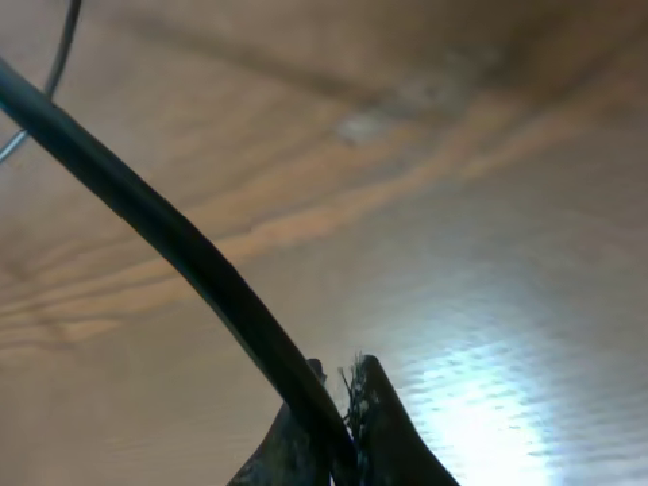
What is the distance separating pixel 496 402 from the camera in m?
0.212

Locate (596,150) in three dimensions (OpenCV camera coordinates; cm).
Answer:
(11.5, -3.9, 18.0)

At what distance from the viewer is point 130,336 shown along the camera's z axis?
31.4 centimetres

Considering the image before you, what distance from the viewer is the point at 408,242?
0.220 meters

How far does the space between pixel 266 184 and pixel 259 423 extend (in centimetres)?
14.9

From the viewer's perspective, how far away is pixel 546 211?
0.191 metres

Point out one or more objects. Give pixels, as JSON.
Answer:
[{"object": "black cable", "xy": [176, 250]}]

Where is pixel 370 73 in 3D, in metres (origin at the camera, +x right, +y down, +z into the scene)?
(0.023, -0.084, 0.216)

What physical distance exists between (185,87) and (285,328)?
0.156m

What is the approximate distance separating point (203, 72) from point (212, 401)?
0.679ft

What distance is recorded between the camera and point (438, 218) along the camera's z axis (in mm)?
212

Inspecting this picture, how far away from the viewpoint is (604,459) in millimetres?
195

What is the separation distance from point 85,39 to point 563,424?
0.361 m

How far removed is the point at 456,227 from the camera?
0.209 m

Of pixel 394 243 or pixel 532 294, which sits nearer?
pixel 532 294

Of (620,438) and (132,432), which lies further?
(132,432)

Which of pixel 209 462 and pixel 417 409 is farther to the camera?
pixel 209 462

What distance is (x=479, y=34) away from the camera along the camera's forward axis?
193 mm
